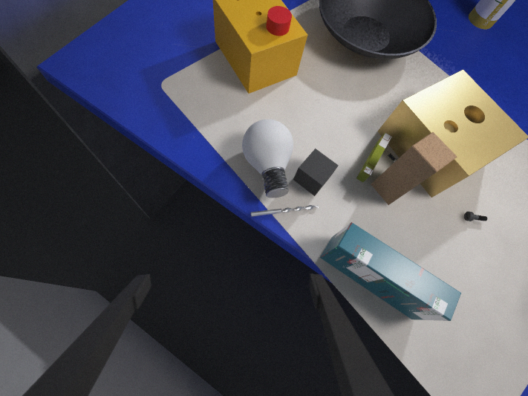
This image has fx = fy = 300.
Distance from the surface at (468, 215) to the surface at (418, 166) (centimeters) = 12.6cm
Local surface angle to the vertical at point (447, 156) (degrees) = 90 degrees
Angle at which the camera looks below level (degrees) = 69 degrees
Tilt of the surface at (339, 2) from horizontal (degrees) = 35 degrees
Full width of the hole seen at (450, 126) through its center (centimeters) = 1.6cm
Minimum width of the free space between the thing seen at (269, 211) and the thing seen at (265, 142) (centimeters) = 1.5cm
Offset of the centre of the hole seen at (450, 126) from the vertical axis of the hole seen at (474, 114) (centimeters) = 3.7cm
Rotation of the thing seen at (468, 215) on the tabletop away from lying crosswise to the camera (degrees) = 7 degrees
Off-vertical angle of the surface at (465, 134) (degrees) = 90 degrees
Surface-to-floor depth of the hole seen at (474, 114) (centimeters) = 1.6cm
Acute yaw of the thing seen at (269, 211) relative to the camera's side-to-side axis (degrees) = 9 degrees
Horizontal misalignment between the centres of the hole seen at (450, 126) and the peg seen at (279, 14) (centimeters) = 22.7cm
